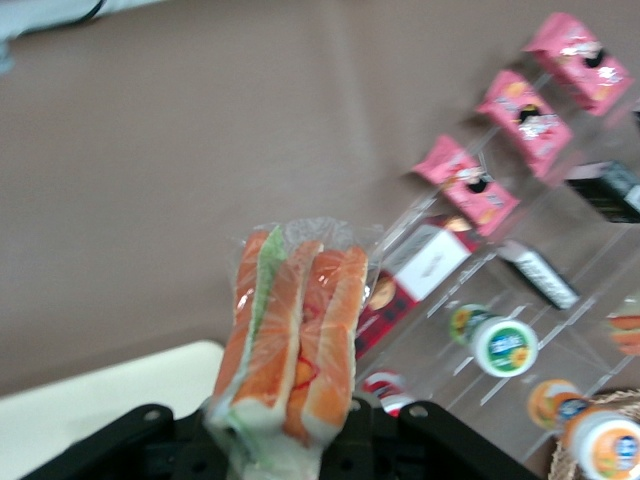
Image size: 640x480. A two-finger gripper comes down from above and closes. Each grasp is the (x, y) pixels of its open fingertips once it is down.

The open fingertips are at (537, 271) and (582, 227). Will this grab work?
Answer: No

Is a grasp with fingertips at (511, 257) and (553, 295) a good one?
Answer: No

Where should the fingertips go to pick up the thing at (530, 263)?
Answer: [[513, 290], [547, 257]]

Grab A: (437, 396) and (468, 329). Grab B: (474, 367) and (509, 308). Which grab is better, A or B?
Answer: B

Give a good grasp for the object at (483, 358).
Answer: [[471, 370], [515, 307]]

